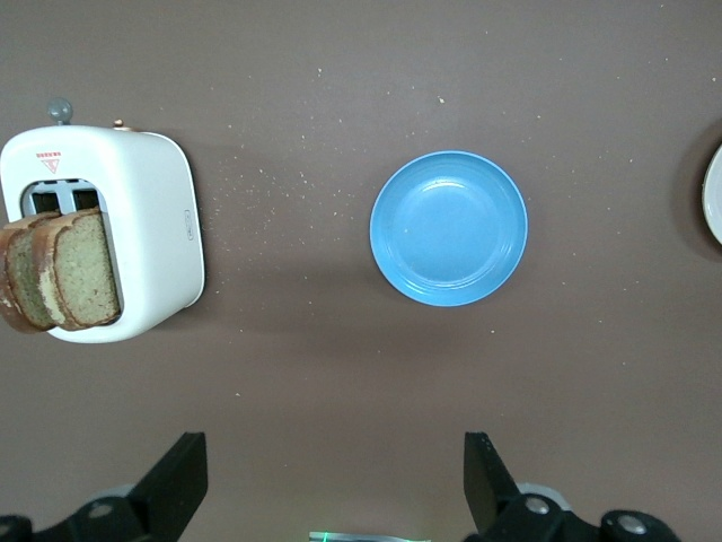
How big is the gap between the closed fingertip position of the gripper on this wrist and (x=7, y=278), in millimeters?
365

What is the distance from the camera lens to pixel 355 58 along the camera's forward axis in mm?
533

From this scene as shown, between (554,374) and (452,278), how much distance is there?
0.21m

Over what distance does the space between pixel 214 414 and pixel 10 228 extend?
38.1 cm

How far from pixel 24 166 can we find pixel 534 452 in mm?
725

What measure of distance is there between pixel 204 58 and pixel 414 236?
0.34m

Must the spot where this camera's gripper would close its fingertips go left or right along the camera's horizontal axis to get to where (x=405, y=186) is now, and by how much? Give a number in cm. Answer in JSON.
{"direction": "right", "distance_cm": 6.2}

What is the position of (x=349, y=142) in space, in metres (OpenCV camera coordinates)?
(-0.020, -0.169, 0.557)

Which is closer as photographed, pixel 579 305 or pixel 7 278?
pixel 7 278

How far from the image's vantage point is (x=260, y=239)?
591 mm

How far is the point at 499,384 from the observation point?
62.5 cm

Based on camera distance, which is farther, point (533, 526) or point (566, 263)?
point (566, 263)

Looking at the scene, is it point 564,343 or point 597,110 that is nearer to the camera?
point 597,110

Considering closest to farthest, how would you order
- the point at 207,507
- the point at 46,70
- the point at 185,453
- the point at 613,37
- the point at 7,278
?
the point at 185,453
the point at 7,278
the point at 613,37
the point at 46,70
the point at 207,507

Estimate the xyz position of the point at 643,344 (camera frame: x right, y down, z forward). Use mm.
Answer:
(387, 96, 602)

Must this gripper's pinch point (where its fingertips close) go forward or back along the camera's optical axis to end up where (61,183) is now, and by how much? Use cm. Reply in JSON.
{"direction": "forward", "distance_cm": 26.0}

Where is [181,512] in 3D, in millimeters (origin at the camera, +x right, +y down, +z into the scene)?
(-55, 71, 130)

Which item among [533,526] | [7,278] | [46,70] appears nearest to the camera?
[533,526]

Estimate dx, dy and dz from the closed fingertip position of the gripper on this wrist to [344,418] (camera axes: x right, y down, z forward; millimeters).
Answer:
(-20, 149, 485)

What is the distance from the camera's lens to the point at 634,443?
0.64m

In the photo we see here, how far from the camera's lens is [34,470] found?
69.5 centimetres

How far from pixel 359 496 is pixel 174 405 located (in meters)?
0.32

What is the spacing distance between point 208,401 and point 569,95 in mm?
646

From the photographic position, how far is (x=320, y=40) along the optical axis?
1.740 ft

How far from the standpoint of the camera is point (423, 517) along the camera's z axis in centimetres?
68.4

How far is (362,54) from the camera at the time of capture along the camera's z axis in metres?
0.53

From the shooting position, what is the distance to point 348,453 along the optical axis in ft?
2.17
